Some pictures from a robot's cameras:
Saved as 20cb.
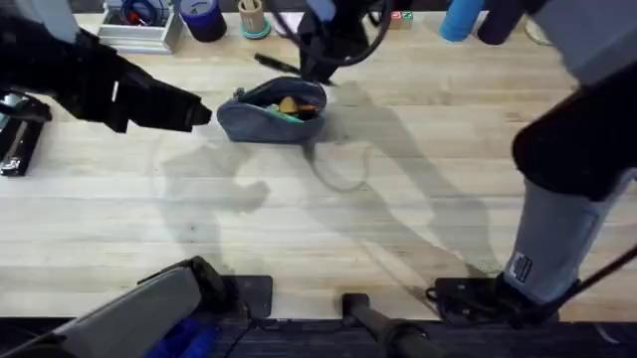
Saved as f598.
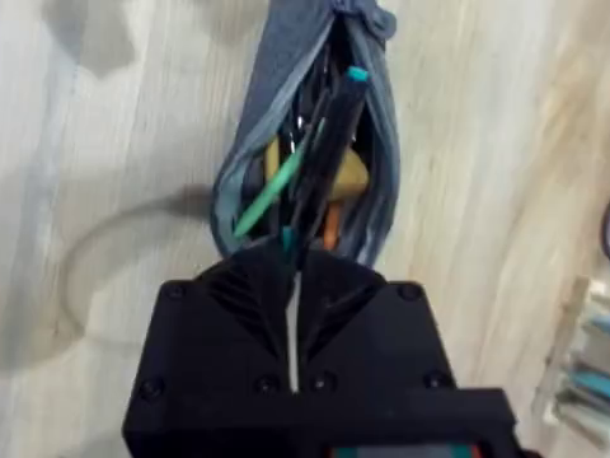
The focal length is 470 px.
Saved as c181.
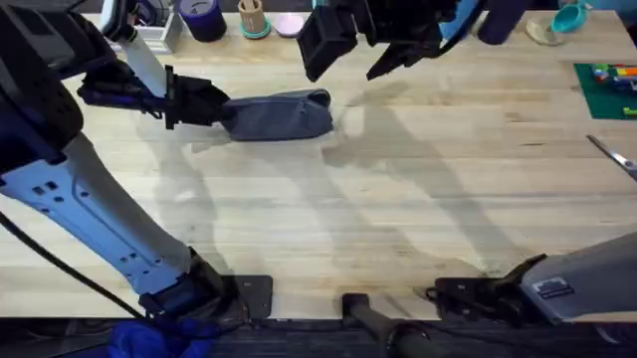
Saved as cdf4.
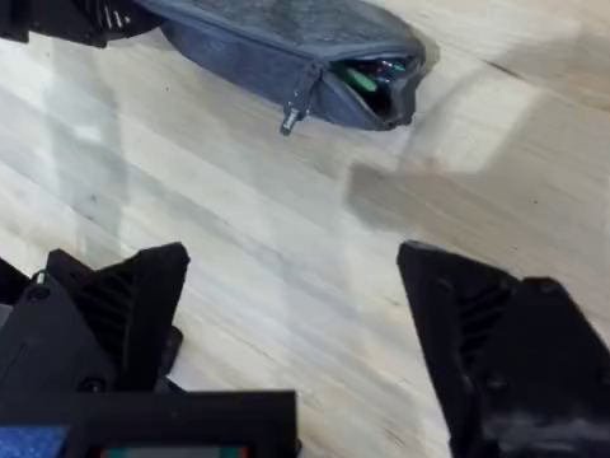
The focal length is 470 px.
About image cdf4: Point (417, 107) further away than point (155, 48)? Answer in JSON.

{"value": false}

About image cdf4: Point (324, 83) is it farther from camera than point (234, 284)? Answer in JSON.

{"value": false}

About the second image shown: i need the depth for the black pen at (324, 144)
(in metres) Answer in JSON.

{"value_m": 0.178}

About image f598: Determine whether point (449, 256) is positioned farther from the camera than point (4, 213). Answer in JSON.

{"value": true}

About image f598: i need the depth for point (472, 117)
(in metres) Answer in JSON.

{"value_m": 0.384}

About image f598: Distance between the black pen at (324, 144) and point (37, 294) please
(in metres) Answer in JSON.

{"value_m": 0.287}

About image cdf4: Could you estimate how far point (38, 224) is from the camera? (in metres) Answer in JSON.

{"value_m": 0.566}

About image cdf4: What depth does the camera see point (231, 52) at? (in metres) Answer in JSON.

{"value_m": 0.341}

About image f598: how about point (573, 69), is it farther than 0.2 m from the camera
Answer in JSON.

{"value": true}

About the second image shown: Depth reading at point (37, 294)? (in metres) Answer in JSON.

{"value_m": 0.351}

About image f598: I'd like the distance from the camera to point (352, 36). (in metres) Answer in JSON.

{"value_m": 0.273}

